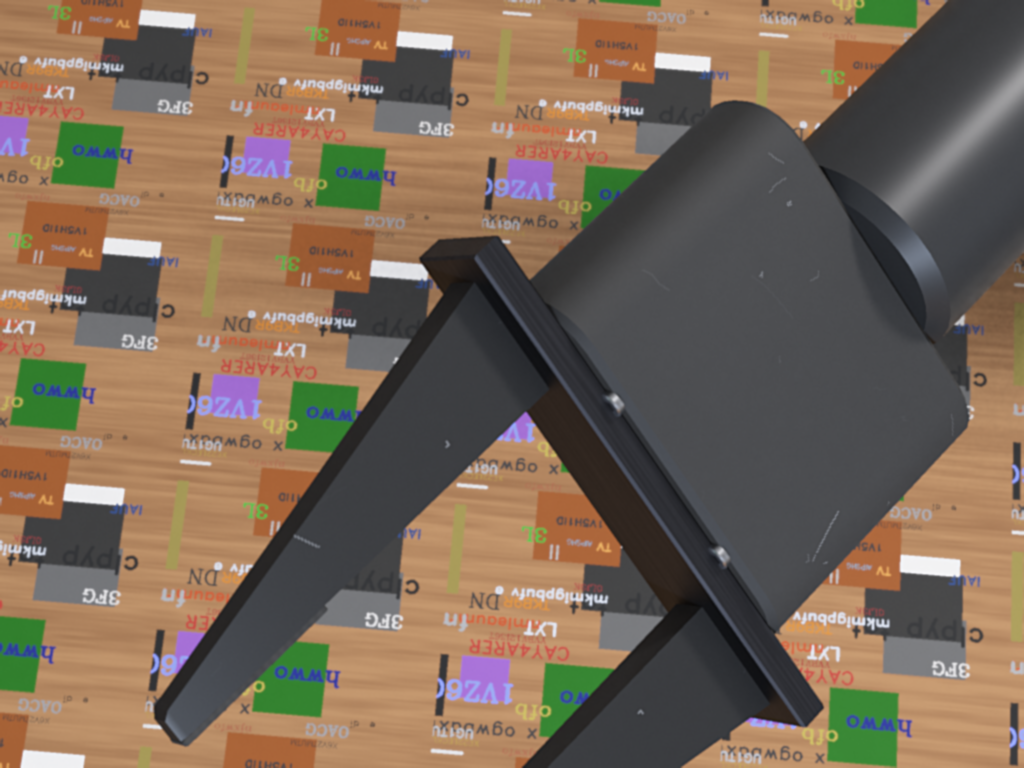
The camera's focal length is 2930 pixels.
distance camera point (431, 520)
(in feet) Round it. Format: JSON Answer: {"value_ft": 5}
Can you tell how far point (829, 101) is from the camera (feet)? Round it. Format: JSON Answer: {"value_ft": 6}
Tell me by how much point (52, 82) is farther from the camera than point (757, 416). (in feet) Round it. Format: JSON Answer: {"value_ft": 4}
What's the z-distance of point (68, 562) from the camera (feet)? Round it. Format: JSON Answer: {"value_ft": 5}
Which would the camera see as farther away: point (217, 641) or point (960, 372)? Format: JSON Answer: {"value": "point (960, 372)"}
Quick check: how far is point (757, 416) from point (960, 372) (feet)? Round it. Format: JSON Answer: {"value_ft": 4}
